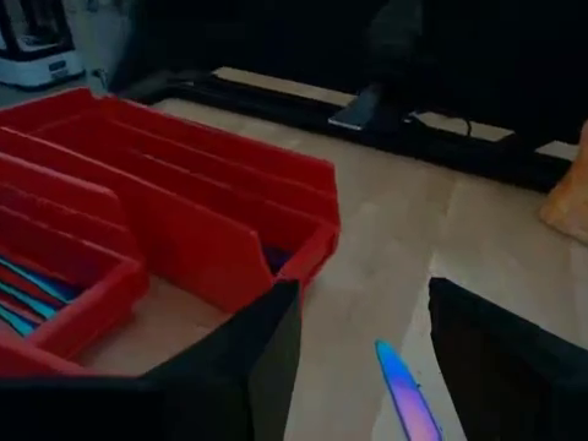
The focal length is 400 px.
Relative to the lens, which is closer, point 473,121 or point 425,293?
point 425,293

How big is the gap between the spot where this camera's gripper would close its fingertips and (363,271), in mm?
260

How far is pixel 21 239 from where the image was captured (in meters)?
0.336

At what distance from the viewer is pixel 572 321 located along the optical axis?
32.0cm

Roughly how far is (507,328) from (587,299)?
0.356 metres

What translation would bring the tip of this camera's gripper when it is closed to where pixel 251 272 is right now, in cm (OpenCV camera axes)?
(-4.6, 1.4, 15.2)

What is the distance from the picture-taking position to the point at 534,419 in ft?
0.189

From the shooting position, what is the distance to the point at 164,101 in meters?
0.667

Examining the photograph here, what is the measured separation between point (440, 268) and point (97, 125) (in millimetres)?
365

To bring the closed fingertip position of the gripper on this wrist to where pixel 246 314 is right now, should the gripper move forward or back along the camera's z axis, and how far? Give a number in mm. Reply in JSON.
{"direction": "back", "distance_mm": 26}

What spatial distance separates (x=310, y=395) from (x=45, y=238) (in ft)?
0.761

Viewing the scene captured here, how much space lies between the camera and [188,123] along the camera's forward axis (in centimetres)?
35.2

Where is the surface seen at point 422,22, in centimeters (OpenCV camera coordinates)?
(14.8, -22.9, 44.7)

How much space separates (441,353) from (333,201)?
0.219m

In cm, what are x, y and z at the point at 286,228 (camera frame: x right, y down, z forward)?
(-0.6, 0.7, 33.7)

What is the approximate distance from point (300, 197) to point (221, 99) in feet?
1.307

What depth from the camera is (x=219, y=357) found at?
0.064 metres

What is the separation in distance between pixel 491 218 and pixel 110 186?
1.258ft

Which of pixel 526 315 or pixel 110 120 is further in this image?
pixel 110 120

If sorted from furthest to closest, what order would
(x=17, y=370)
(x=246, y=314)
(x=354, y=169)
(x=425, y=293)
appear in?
(x=354, y=169), (x=425, y=293), (x=17, y=370), (x=246, y=314)

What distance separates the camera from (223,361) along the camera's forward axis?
6.2cm

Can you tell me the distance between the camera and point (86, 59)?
11.821 ft

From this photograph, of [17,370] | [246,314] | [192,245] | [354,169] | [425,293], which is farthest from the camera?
[354,169]

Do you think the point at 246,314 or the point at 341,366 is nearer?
the point at 246,314

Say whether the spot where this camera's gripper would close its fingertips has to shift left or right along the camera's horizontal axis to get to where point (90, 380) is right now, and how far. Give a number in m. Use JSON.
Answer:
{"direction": "left", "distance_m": 0.038}

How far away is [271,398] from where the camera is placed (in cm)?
7.4

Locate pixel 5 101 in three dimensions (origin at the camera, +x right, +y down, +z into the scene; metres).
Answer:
(-2.024, -0.841, 2.952)
